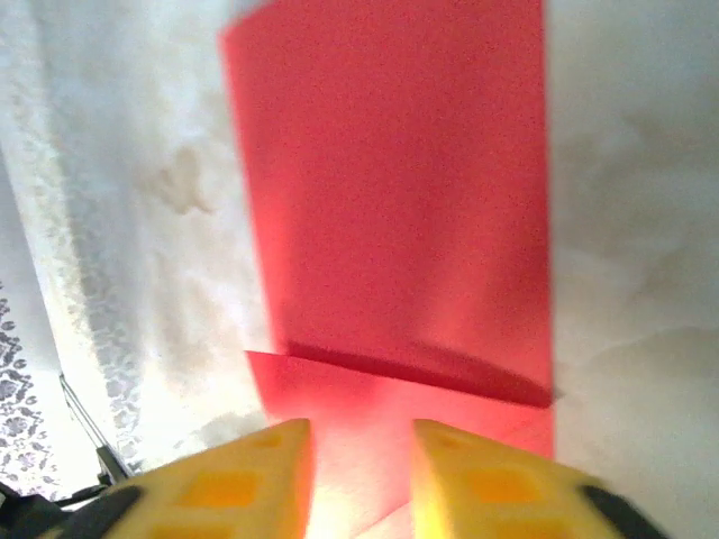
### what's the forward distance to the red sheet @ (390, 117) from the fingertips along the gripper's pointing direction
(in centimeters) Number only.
3.3

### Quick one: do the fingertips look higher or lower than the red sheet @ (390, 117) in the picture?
lower

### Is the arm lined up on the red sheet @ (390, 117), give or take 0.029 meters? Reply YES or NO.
NO

